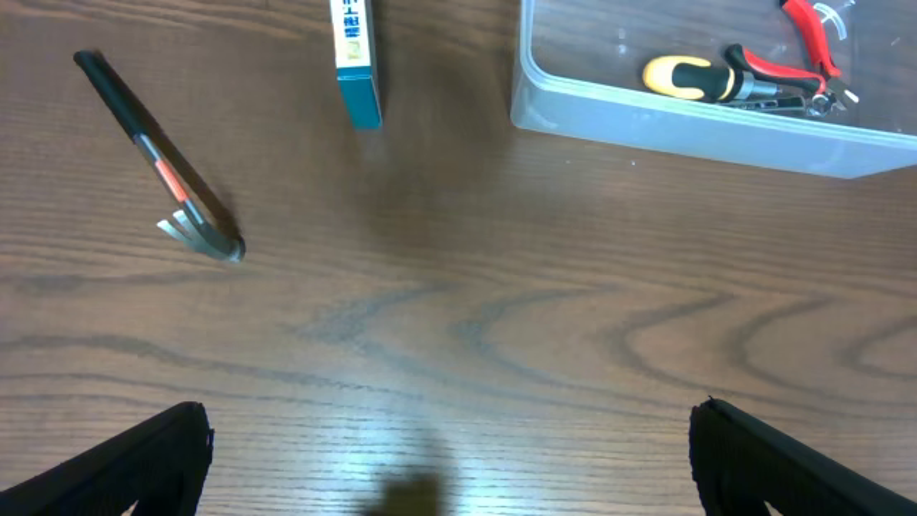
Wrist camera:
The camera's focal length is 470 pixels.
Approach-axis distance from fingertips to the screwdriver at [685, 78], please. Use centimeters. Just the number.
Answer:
29.5
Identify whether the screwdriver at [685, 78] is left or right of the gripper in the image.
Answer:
right
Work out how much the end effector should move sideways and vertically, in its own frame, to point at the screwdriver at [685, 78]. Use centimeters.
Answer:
right 16.5, up 4.1
